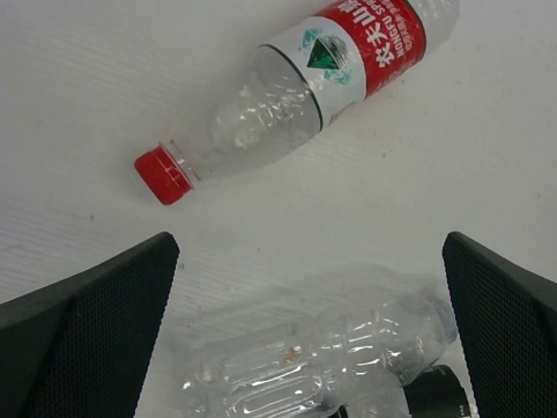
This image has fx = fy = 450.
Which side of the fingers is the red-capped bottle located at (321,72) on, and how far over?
5 mm right

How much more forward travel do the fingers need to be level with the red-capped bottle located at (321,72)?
138 mm

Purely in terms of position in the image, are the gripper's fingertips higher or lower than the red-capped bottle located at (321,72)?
lower

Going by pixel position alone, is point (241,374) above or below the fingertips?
below

